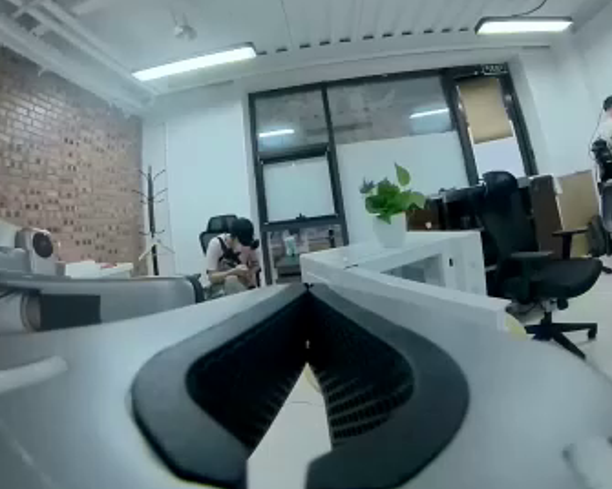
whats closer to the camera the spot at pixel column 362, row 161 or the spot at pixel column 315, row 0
The spot at pixel column 315, row 0 is in front.
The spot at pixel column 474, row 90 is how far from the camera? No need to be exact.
It's roughly 2.8 meters from the lens.
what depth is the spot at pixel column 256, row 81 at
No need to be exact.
Depth: 2.8 meters.
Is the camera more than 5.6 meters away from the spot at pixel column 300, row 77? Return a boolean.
False
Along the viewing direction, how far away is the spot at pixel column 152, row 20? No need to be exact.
About 1.7 meters from the camera.
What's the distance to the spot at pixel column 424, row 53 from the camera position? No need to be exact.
I'd say 2.5 meters.
